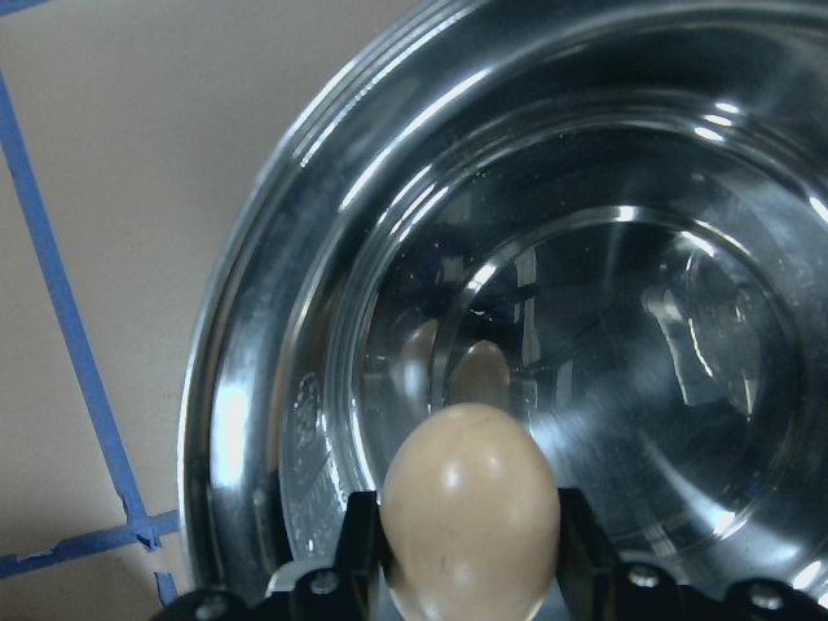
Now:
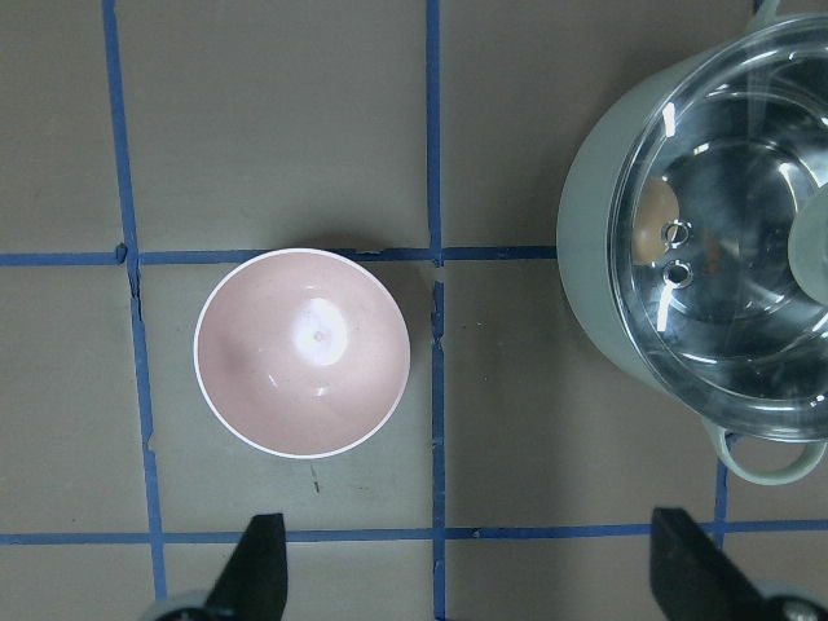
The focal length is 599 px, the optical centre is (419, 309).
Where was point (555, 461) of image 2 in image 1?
out of view
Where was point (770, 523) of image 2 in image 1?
out of view
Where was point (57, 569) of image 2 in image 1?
out of view
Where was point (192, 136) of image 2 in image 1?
out of view
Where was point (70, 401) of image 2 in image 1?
out of view
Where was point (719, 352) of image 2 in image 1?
out of view
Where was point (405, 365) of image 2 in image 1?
out of view
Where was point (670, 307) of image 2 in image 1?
hidden
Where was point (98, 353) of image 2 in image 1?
out of view
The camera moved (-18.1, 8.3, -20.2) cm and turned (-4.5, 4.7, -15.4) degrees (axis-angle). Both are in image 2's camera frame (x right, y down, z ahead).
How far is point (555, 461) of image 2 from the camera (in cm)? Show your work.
Same point in image 1: out of view, so can't triangulate
Estimated depth ≈ 49.7 cm
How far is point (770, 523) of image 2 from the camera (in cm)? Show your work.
Same point in image 1: out of view, so can't triangulate
Estimated depth ≈ 50.8 cm
